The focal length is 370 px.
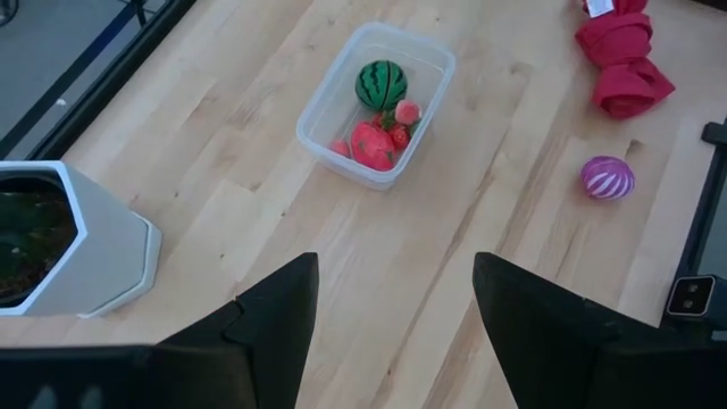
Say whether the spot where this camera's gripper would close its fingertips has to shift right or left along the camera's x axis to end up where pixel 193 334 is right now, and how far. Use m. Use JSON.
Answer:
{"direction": "left", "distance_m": 0.039}

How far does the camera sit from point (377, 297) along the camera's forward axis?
15.95 inches

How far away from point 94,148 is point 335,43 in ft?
1.14

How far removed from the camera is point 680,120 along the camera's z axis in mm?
457

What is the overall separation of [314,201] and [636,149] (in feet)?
1.31

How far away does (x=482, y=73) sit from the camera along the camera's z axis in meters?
0.49

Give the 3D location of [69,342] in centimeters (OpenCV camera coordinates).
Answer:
(-32.7, 14.9, 40.1)

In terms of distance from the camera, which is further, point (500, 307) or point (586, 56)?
point (586, 56)

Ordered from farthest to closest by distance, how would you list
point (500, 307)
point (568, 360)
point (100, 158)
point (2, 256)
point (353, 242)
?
1. point (100, 158)
2. point (353, 242)
3. point (2, 256)
4. point (500, 307)
5. point (568, 360)

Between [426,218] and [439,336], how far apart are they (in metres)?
0.13

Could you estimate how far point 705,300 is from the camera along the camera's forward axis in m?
0.35

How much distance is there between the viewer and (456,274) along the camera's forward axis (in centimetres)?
41.0

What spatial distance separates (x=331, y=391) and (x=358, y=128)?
0.933 feet

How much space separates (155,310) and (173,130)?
0.23m

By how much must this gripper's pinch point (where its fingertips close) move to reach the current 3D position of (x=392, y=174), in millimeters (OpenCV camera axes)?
(16, -52, 254)

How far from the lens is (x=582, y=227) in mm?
420

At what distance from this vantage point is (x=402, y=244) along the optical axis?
1.382ft

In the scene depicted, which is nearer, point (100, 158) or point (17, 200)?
point (17, 200)

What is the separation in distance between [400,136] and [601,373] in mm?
388

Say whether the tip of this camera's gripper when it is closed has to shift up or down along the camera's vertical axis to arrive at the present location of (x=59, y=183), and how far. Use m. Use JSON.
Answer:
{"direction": "up", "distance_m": 0.040}

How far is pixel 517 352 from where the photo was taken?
0.08 m

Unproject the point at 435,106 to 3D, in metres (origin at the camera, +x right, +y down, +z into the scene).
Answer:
(0.072, -0.105, 0.380)

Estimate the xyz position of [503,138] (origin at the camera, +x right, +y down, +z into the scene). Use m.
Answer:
(0.171, -0.087, 0.458)

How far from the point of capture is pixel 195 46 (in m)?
0.51

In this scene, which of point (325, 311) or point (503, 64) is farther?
point (503, 64)

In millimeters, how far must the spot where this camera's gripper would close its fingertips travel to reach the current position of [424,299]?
309

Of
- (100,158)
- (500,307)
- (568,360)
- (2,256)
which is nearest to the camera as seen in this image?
(568,360)
